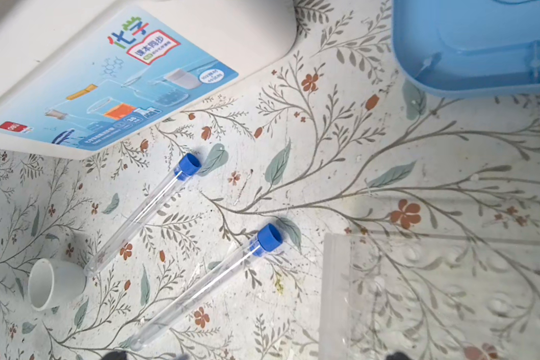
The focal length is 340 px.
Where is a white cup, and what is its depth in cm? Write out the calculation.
Location: (57, 280)
Edges: (28, 284), (85, 284)
Size in the image = 85 − 28 = 57 px
Physical size ≈ 5.3 cm
Distance from the camera = focal length × physical size / size in the image = 340 × 5.3 / 57 = 31.6 cm
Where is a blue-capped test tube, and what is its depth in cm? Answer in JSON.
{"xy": [187, 167], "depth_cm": 27.7}
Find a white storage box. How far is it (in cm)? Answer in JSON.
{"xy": [71, 3], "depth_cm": 16.6}
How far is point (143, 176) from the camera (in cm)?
32.4
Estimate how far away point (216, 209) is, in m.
0.270
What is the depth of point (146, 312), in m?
0.292
